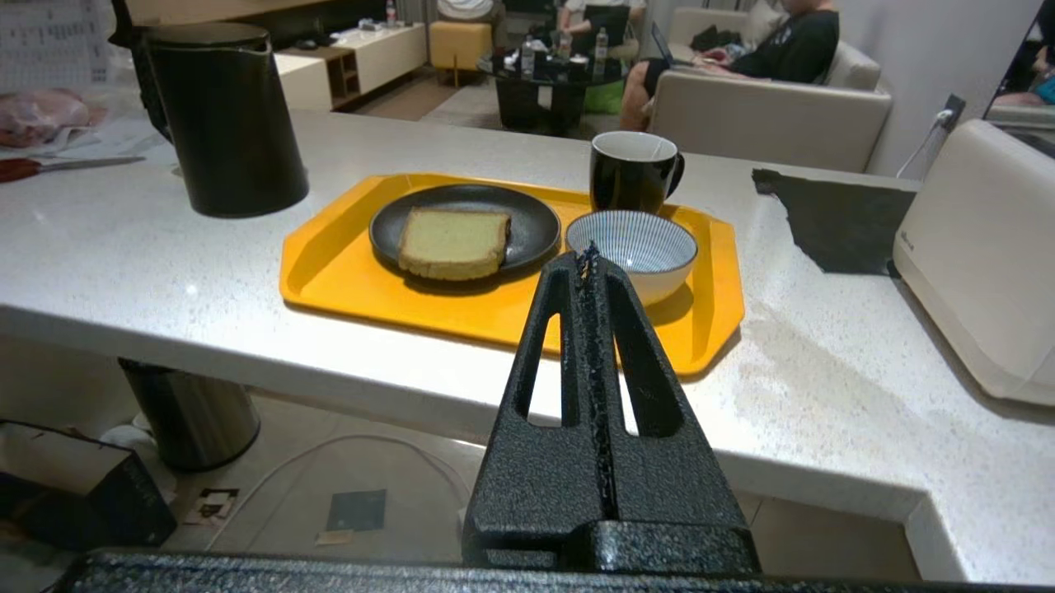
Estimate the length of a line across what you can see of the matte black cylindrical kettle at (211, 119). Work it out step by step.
Real span ≈ 12.5 cm
Edges: (169, 131), (284, 101)
Apparent span = sqrt((284 - 169)^2 + (131 - 101)^2) = 119 px
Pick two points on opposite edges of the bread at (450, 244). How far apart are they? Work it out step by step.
Real span ≈ 10.2 cm
Edges: (400, 241), (504, 248)
Apparent span = sqrt((504 - 400)^2 + (248 - 241)^2) = 104 px
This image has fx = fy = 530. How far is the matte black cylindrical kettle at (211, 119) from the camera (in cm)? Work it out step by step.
Depth = focal length * real span / apparent span = 530 * 12.5 / 119 = 55.7 cm
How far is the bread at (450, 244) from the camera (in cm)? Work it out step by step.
Depth = focal length * real span / apparent span = 530 * 10.2 / 104 = 52.0 cm
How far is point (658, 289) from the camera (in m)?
0.434
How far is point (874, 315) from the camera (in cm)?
49.4
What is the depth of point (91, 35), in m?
0.854
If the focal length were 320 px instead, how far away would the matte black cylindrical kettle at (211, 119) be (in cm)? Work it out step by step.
Depth = focal length * real span / apparent span = 320 * 12.5 / 119 = 33.6 cm
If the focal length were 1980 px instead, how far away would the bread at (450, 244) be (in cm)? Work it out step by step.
Depth = focal length * real span / apparent span = 1980 * 10.2 / 104 = 194.2 cm
